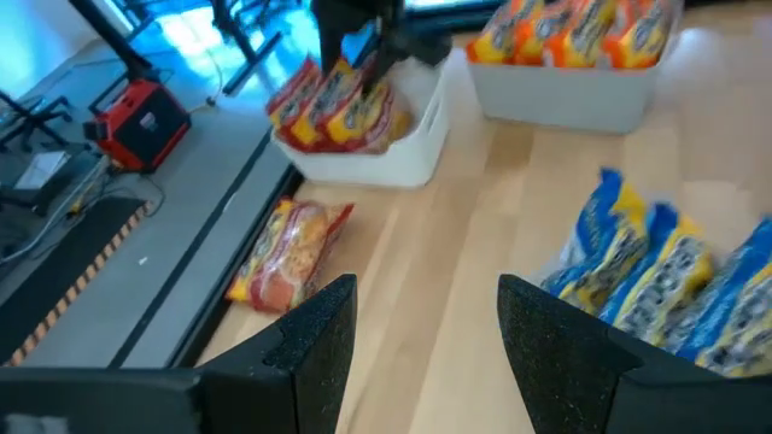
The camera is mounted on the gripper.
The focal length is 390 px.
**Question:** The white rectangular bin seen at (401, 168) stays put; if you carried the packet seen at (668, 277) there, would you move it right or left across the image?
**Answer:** Left

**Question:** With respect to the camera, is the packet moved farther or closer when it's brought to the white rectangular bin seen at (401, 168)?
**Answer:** Farther

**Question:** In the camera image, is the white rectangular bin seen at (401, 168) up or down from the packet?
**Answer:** Up

